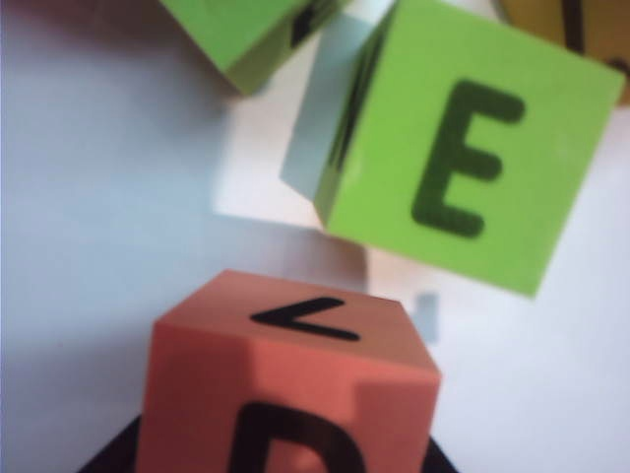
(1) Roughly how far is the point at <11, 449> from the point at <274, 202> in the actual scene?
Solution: approximately 12.3 centimeters
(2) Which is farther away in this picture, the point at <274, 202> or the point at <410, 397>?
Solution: the point at <274, 202>
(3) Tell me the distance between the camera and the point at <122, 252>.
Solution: approximately 14.1 centimeters
